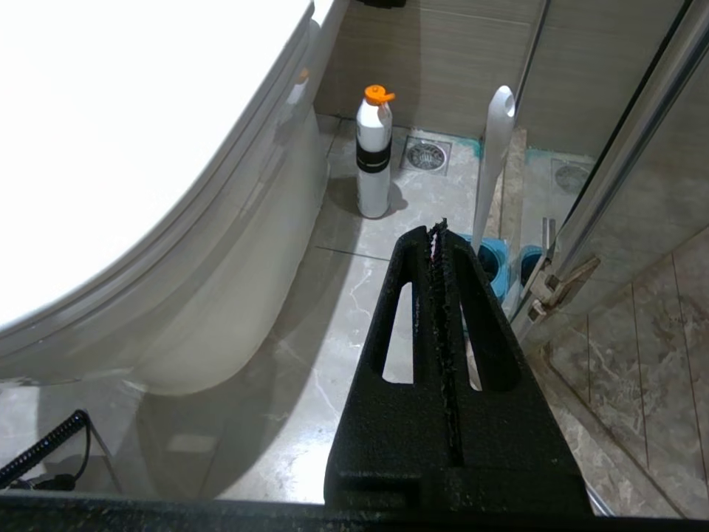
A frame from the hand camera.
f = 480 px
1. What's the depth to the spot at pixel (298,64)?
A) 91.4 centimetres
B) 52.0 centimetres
B) 52.0 centimetres
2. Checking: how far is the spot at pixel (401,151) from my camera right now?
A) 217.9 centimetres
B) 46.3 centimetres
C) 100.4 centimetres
C) 100.4 centimetres
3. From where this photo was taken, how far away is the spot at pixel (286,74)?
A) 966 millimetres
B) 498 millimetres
B) 498 millimetres
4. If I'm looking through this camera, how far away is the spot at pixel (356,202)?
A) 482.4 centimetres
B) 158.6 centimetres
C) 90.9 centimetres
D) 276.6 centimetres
C) 90.9 centimetres
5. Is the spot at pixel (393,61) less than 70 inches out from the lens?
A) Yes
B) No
A) Yes
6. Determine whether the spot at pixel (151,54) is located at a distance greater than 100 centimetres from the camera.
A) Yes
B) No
B) No
